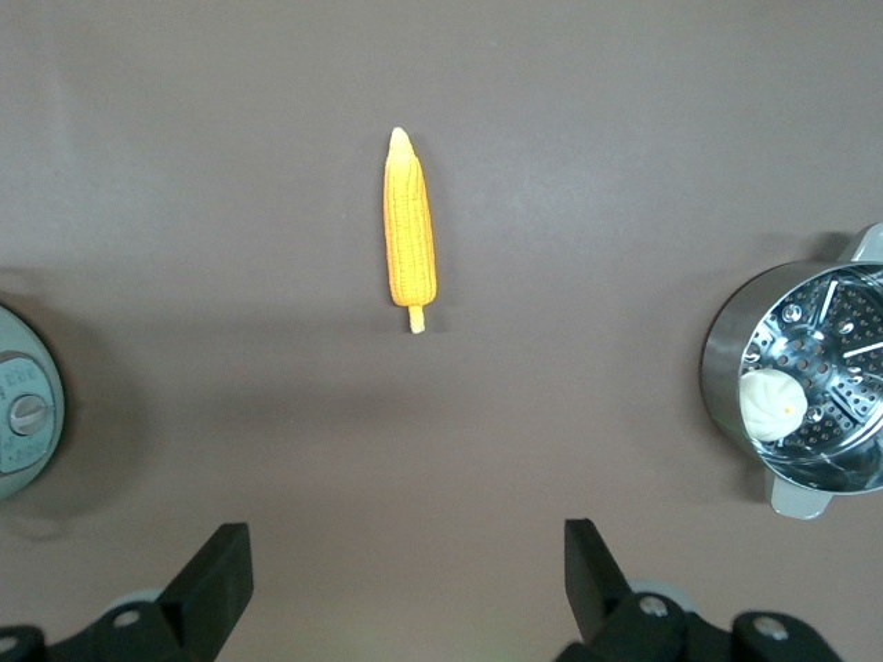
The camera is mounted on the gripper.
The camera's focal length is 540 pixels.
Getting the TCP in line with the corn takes 22 mm left and 100 mm up.
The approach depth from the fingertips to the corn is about 387 mm.
